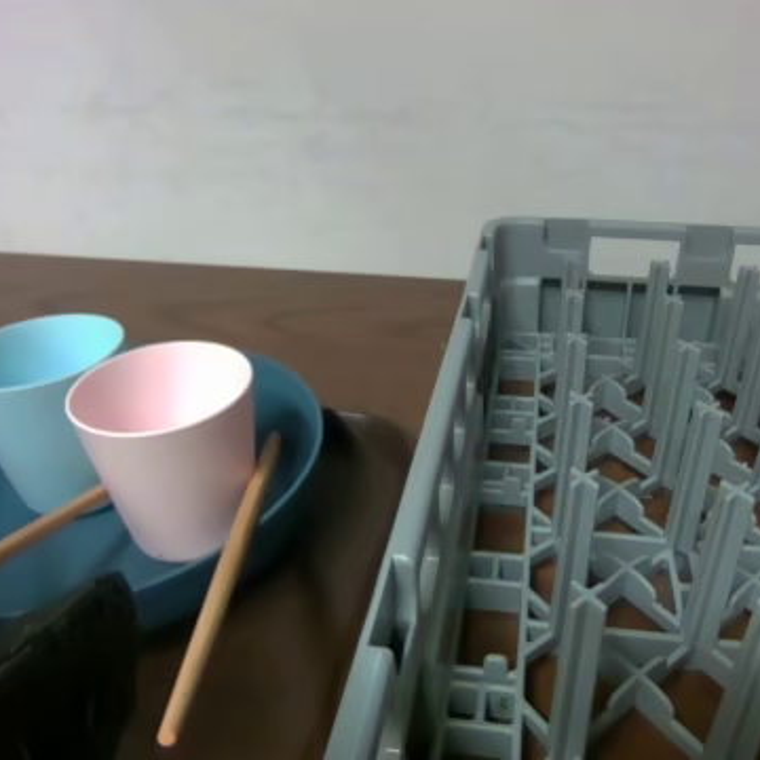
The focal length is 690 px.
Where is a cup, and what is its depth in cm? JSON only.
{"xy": [163, 402], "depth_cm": 32.8}
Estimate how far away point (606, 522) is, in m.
0.341
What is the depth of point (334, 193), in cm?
60.3
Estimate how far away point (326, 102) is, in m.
0.566
